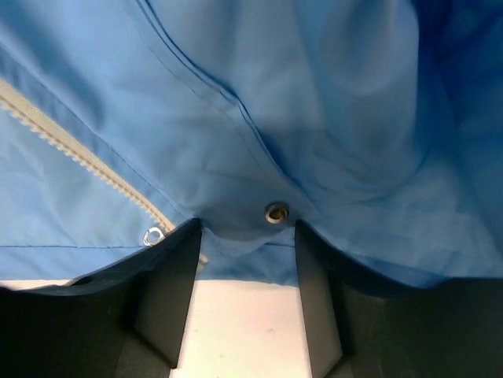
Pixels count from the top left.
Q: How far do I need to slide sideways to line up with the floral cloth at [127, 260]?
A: There isn't a floral cloth in this view.
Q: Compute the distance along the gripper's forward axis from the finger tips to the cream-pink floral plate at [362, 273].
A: This photo doesn't show any cream-pink floral plate.
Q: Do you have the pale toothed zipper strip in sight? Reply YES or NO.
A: YES
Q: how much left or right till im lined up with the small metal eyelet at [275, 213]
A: 1.4 centimeters to the right
